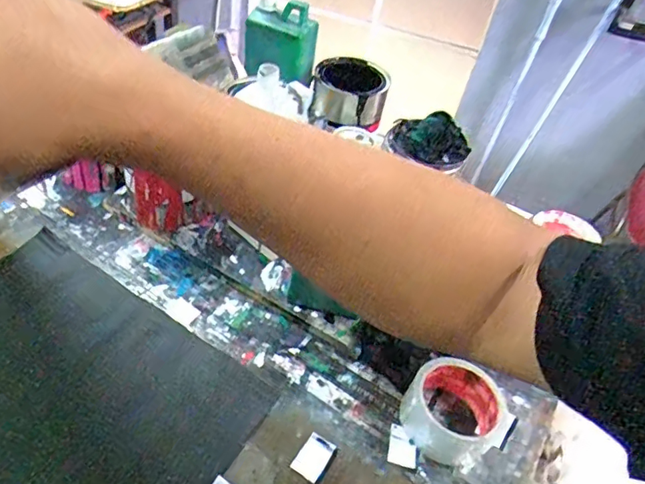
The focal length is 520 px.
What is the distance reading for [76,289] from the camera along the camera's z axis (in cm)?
59.1

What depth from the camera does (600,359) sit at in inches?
10.87

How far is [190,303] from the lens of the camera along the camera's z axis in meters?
0.608

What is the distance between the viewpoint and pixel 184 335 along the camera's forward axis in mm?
576

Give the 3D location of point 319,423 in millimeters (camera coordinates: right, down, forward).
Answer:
(-4, 183, 528)

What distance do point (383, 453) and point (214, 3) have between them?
198.7cm

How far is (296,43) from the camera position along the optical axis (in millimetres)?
720

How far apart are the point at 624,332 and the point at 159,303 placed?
1.551 ft

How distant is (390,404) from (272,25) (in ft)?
1.709

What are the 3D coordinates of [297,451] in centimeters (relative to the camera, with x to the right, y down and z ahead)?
(-2.5, 20.3, 50.2)

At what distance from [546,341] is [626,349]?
35 mm

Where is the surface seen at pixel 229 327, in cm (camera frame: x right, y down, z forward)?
(-10.8, 9.8, 59.4)

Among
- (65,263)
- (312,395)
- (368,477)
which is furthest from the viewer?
(65,263)

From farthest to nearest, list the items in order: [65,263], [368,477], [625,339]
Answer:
[65,263]
[368,477]
[625,339]

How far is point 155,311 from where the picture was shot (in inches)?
23.14

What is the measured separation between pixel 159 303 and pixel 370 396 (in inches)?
10.30

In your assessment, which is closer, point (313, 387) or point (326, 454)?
point (326, 454)

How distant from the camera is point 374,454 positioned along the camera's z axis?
0.517 m

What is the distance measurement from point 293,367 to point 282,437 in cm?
8.1

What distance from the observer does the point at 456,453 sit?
530 mm

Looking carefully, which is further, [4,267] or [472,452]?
[4,267]

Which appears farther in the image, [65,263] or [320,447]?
[65,263]

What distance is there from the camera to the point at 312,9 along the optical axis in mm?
2169
